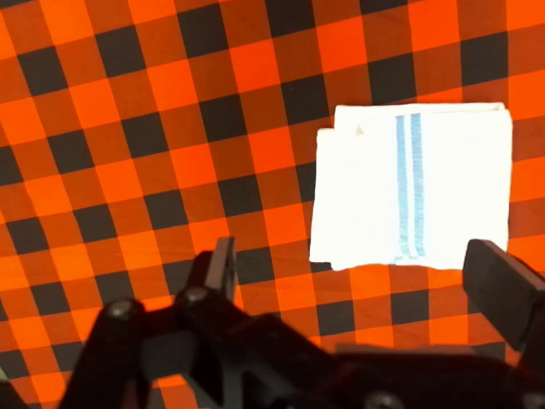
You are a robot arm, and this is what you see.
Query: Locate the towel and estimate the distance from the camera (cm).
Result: column 360, row 193, 40.5 centimeters
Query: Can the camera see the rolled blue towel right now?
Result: no
